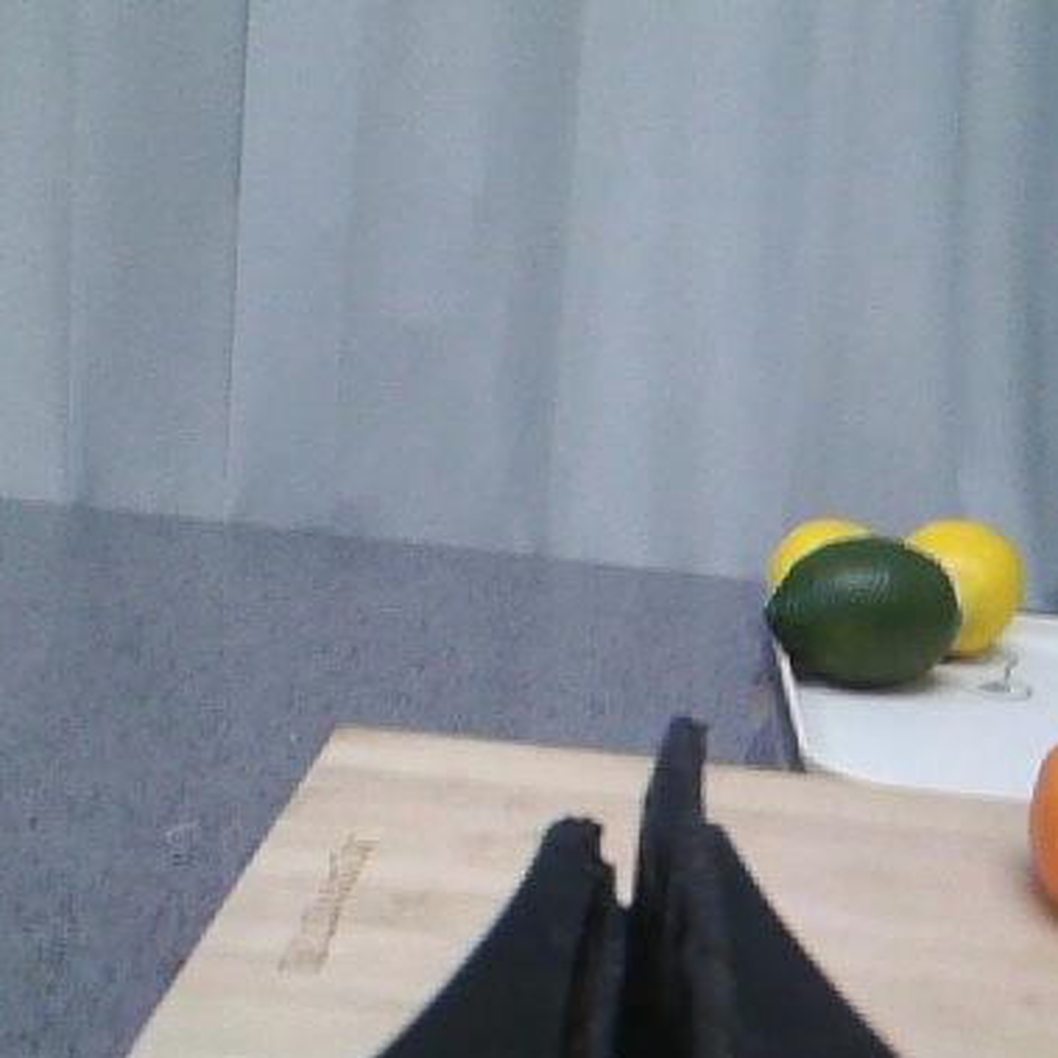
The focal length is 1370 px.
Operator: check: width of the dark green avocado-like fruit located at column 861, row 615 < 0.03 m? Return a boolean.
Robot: false
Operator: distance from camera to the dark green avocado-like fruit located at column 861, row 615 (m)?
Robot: Close to 0.593 m.
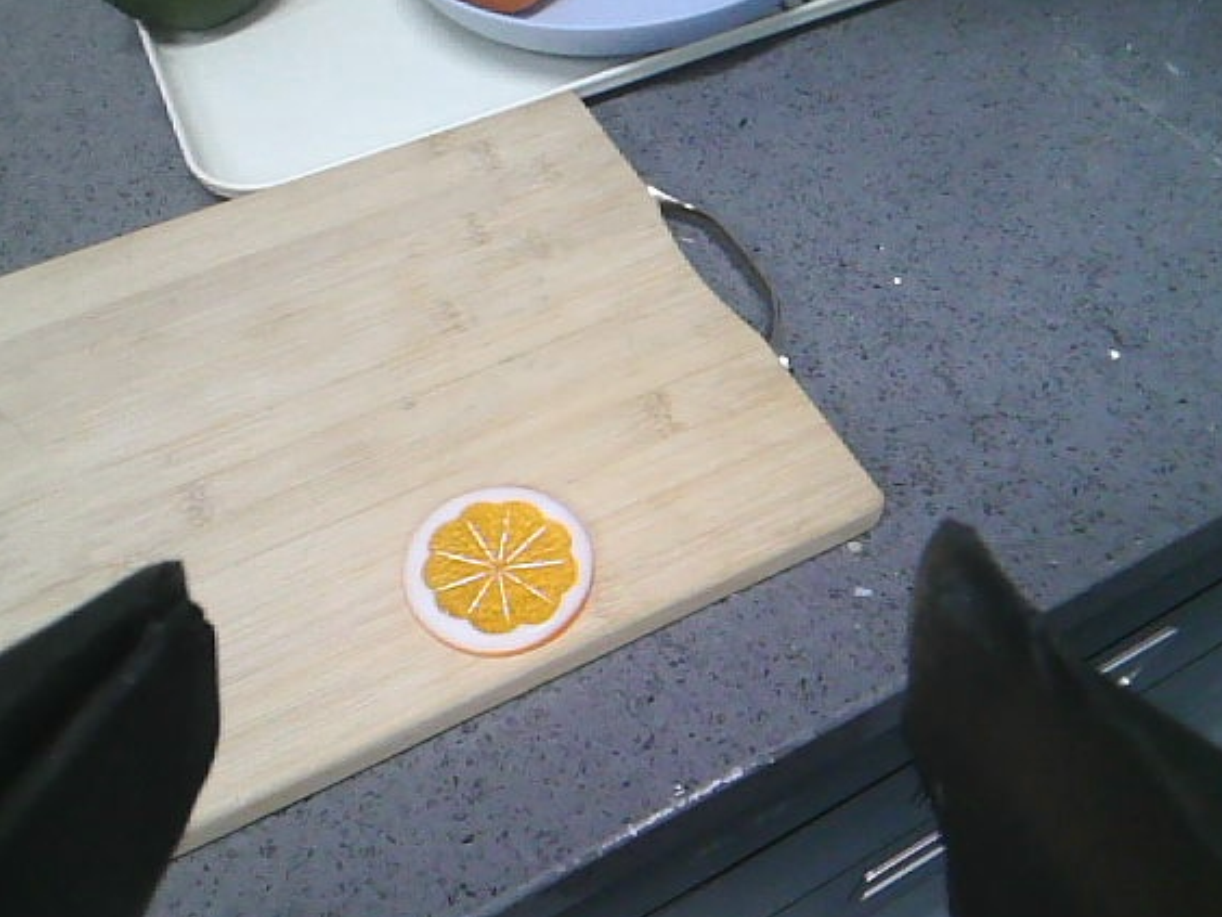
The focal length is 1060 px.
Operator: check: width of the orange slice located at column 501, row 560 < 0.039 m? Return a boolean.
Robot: false
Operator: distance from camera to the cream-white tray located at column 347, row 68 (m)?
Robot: Close to 0.508 m.
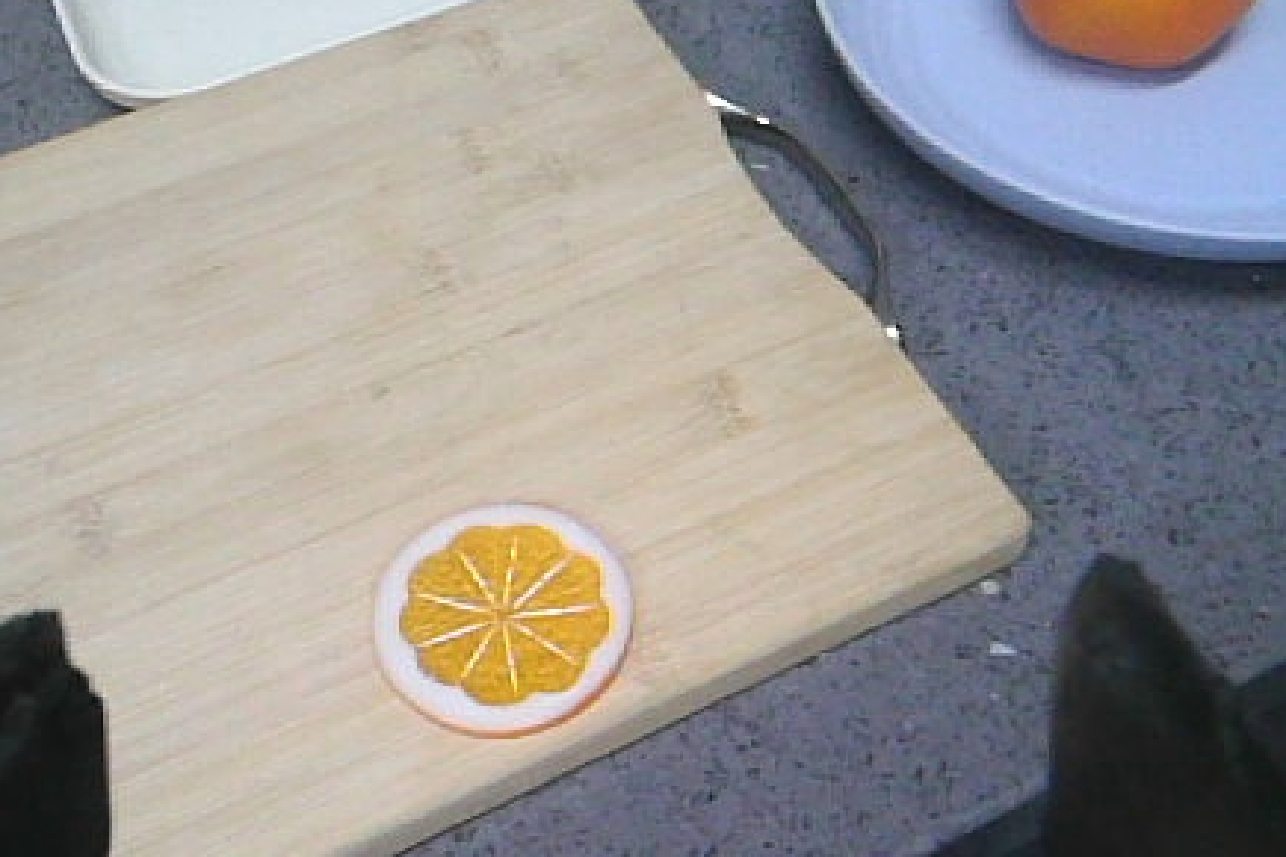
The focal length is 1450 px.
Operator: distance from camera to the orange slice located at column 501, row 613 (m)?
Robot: Close to 0.326 m.
